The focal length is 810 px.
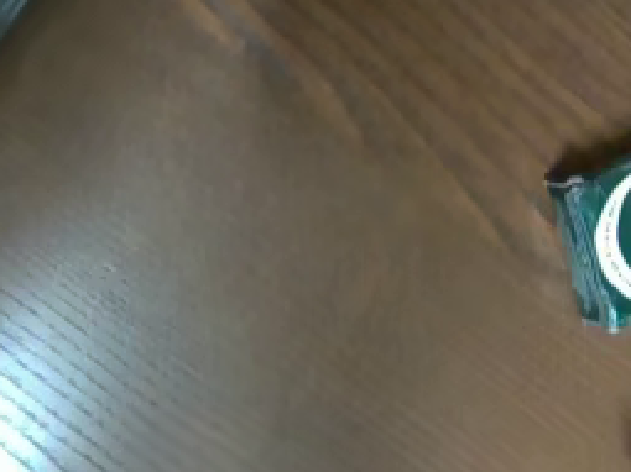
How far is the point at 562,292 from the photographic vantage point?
0.343m

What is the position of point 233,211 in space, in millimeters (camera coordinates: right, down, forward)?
(-32, -10, 316)

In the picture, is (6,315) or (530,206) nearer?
(6,315)

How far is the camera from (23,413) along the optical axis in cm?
30.9

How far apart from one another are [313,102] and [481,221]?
0.085 metres

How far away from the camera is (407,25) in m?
0.322

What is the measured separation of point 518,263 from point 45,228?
0.191 metres

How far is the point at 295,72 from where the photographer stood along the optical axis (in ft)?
1.036

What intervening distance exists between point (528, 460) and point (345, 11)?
0.203 meters

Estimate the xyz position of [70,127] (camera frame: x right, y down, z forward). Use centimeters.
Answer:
(-9.3, -4.2, 30.2)

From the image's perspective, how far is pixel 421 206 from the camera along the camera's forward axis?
0.329m

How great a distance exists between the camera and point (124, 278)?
31.1 centimetres

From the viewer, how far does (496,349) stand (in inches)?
13.39

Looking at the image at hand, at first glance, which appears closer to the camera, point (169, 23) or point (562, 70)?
point (169, 23)

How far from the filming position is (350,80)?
32.0 centimetres

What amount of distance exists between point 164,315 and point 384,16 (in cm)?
14.7

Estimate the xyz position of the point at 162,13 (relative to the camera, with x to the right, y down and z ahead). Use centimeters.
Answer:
(-5.9, -8.6, 30.5)

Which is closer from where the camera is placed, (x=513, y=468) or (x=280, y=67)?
(x=280, y=67)

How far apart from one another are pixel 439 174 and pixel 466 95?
0.112ft

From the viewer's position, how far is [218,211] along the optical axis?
0.315m

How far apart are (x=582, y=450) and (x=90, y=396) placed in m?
0.209
